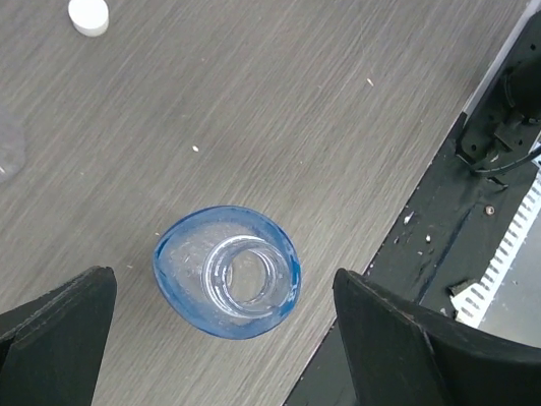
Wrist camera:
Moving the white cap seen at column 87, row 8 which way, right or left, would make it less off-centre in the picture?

right

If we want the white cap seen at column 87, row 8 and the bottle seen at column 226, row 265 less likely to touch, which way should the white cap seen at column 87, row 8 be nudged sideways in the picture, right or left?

left

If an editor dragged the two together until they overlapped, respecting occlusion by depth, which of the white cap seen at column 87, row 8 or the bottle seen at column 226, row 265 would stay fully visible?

the bottle

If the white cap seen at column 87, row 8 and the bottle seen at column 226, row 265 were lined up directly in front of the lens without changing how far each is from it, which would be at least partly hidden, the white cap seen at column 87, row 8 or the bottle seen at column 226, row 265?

the white cap

